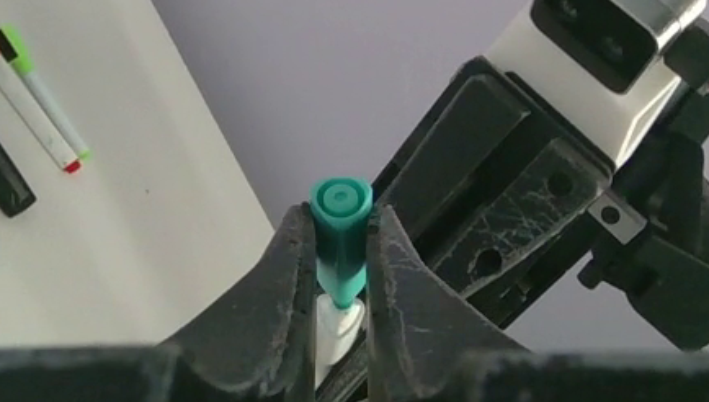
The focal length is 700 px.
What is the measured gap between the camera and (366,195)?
0.445 feet

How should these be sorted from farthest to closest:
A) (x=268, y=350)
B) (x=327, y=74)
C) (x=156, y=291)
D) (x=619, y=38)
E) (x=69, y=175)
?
(x=327, y=74) > (x=156, y=291) > (x=69, y=175) > (x=619, y=38) > (x=268, y=350)

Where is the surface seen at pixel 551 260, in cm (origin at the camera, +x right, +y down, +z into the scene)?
(6.9, 2.0, 24.9)

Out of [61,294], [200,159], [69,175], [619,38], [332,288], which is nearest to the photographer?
[332,288]

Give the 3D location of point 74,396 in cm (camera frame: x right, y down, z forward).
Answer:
(-1.3, 0.9, 3.4)

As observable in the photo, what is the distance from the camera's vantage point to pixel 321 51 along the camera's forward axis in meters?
0.718

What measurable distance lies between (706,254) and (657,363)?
0.296 meters

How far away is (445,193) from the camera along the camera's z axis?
224 millimetres

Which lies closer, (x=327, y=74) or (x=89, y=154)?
(x=89, y=154)

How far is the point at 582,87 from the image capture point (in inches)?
8.90

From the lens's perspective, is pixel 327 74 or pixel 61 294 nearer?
pixel 61 294

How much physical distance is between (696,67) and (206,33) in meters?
0.610

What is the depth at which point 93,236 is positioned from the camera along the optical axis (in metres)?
0.489

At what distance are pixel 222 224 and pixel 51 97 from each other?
0.667 feet

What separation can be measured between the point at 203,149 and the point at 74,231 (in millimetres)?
208

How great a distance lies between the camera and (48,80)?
1.664ft

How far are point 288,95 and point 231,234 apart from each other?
0.174 m

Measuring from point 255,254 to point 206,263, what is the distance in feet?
0.270

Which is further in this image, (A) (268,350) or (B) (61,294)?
(B) (61,294)

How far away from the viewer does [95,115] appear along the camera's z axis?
1.773ft

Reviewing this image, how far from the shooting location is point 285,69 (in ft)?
2.403

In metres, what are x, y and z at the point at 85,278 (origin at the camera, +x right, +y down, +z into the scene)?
(-0.178, 0.051, 0.468)

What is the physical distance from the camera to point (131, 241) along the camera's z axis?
52.1cm
